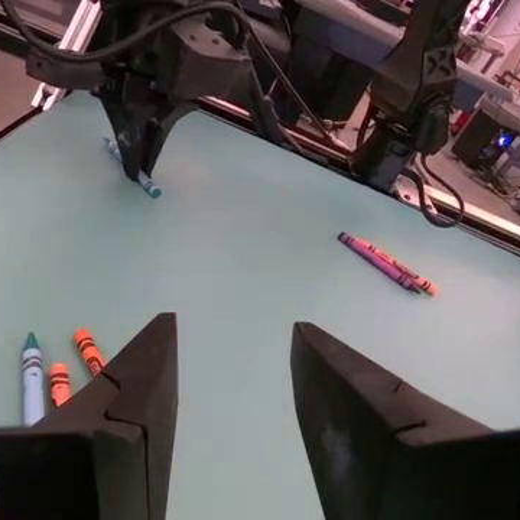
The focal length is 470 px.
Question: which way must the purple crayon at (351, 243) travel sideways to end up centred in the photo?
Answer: Left

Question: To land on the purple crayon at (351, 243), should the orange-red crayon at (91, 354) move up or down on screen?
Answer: Up

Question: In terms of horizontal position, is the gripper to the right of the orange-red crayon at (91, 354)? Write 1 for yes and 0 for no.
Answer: 1

